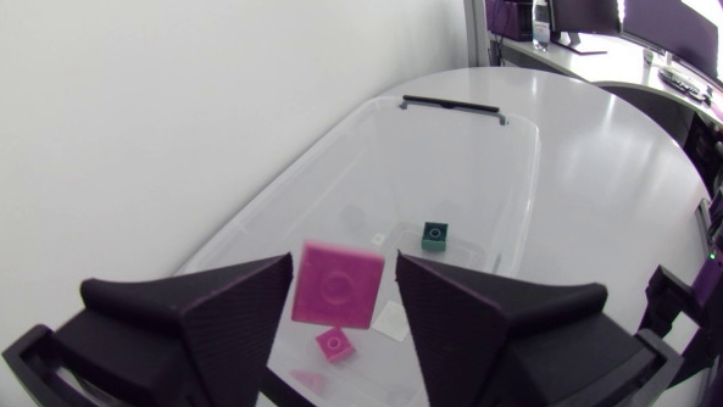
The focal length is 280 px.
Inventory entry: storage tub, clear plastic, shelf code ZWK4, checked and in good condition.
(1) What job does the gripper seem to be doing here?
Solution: Picking or placing toy bricks
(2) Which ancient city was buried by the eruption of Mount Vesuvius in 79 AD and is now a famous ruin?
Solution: Pompeii was buried by the eruption of Mount Vesuvius in 79 AD.
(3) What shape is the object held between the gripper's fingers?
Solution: It is roughly square, with a round stud in the middle.
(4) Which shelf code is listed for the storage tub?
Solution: The listed shelf code is ZWK4.
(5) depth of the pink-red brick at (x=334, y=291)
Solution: 100 mm
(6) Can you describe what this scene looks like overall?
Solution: A black two-fingered gripper is holding a pink brick above a clear plastic bin on a white table with a curved edge. A few other small pieces, including a dark green brick and another pink one, are in the bin. Computer monitors and desk items can be seen in the background at the upper right.
